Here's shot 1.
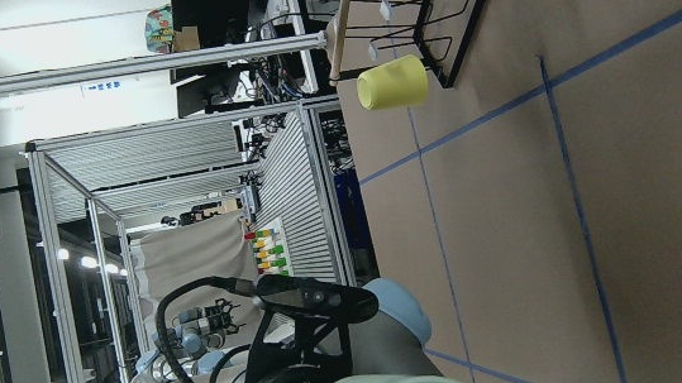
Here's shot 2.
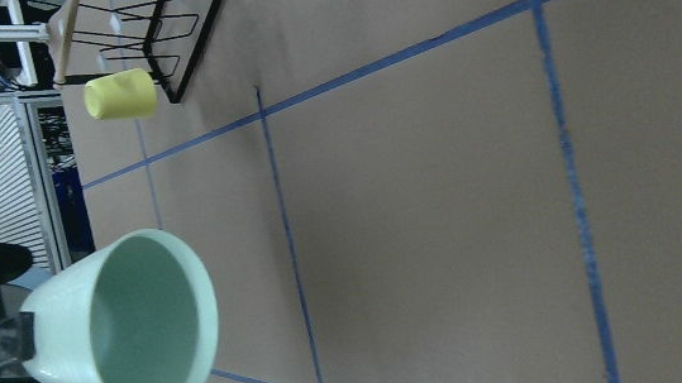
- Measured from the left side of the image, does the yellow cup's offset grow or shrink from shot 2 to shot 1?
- grow
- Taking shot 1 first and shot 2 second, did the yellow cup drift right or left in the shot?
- left
